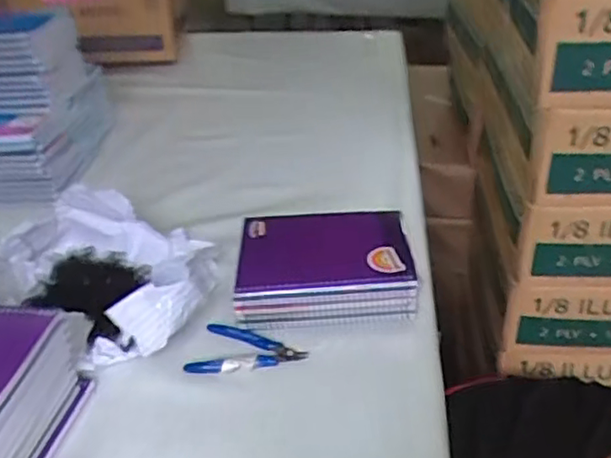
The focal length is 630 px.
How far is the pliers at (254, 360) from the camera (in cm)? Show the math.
Edge pixels: (183, 369), (307, 352)
True size parallel to the image plane ≈ 13.1 cm
Size in the image = √((307 - 183)² + (369 - 352)²) = 125 px
Depth = focal length · true size / size in the image = 630 · 13.1 / 125 = 66.0 cm
